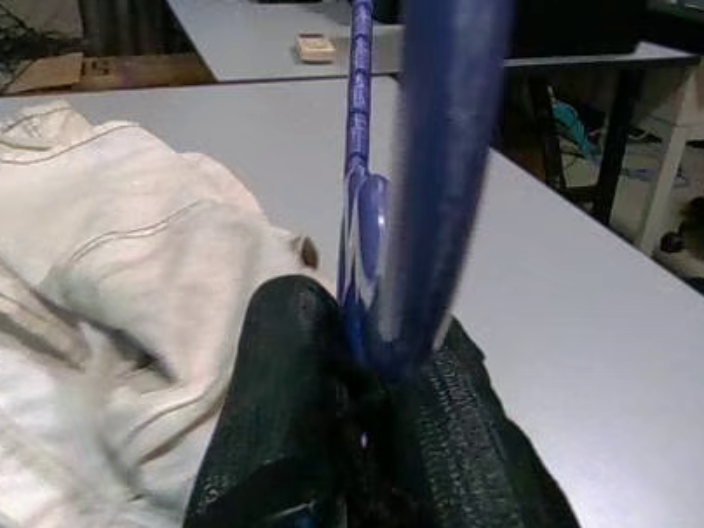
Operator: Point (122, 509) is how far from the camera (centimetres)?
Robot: 25.4 centimetres.
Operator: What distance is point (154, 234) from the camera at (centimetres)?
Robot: It's 32.3 centimetres away.
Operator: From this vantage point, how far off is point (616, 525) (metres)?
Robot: I'd estimate 0.282 metres.
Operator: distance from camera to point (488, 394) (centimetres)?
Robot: Its depth is about 6.9 centimetres.
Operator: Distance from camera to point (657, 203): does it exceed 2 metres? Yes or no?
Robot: No.
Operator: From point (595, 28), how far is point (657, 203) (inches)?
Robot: Straight line: 12.5 inches.
